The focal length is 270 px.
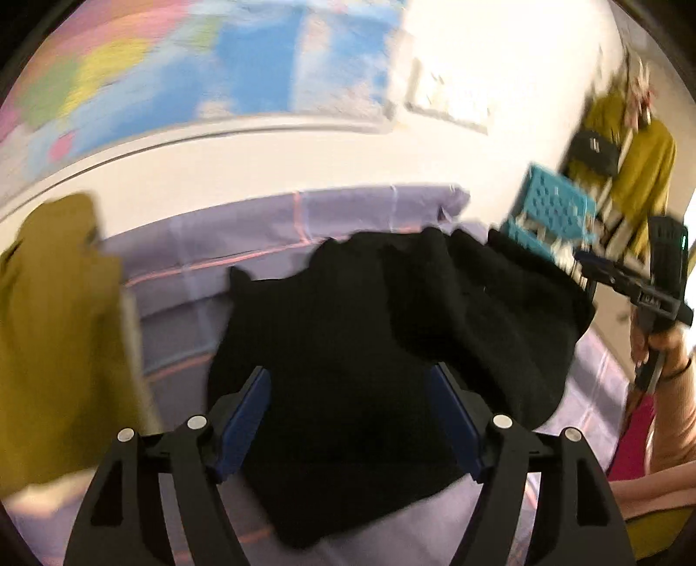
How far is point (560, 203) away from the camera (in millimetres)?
584

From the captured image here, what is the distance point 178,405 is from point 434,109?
509 mm

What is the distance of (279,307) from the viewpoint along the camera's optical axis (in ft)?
0.668

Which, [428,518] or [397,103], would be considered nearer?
[428,518]

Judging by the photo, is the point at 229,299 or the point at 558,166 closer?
the point at 229,299

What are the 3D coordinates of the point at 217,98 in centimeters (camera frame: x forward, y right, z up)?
(18.9, -13.3, 20.3)

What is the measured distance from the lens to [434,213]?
0.506 metres

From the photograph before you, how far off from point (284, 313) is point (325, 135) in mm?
240

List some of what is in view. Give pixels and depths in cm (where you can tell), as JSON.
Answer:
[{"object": "lavender checked sheet", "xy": [261, 226], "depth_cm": 31.4}, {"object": "mustard garment", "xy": [57, 327]}, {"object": "black garment", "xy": [348, 304], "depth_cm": 20.7}]

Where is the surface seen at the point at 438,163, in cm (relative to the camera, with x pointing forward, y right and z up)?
(44.0, 16.9, 25.6)

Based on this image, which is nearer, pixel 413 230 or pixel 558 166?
pixel 413 230

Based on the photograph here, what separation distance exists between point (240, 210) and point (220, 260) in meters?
0.065

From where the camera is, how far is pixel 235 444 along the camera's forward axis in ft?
0.229

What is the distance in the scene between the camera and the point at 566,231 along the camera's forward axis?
0.601 metres

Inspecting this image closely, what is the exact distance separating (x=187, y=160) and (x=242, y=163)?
2.58 inches

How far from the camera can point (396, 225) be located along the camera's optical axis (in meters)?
0.456

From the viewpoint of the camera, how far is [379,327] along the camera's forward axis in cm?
19.6

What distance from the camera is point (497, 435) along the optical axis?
0.062 m
